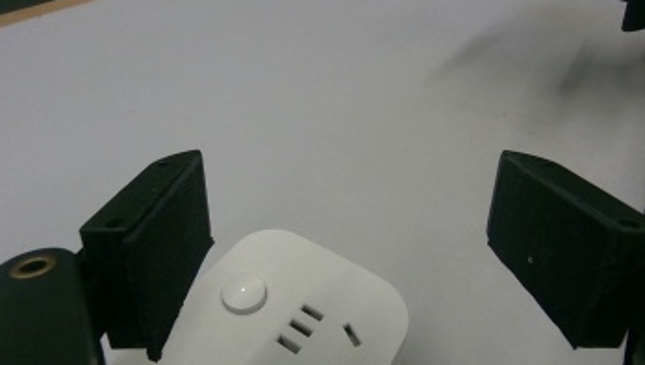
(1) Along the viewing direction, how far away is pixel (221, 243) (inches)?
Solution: 7.4
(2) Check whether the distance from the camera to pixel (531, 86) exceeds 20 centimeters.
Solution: Yep
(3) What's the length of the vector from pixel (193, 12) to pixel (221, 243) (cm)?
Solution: 32.9
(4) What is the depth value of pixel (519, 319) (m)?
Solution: 0.160
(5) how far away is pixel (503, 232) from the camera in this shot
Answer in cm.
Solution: 10.0
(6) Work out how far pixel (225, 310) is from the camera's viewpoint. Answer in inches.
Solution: 5.0
